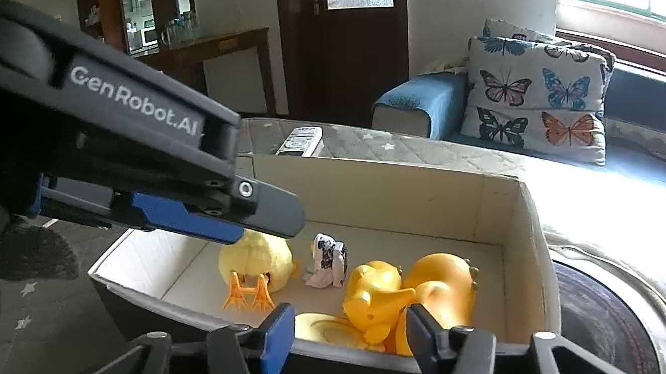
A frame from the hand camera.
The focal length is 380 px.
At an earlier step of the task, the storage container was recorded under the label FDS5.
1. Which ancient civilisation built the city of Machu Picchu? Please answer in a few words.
The Inca civilisation
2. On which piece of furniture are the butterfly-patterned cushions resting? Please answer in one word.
Sofa
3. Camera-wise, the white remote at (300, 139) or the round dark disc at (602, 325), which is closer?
round dark disc
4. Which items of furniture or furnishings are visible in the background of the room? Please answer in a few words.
Sofa, cushions, wooden table, door
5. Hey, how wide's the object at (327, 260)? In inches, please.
1.0
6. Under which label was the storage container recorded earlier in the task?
The storage container was recorded under the label FDS5.
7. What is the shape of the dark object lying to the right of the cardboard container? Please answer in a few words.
Round and flat
